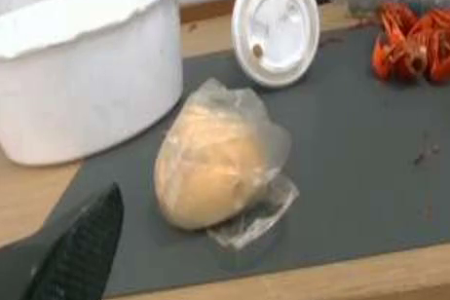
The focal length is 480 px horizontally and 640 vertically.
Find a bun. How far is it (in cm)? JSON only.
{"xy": [214, 168], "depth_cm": 29.9}
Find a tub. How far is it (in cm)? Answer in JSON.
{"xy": [72, 66], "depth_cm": 39.7}
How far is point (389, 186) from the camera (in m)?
0.32
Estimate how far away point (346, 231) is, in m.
0.29
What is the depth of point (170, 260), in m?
0.29
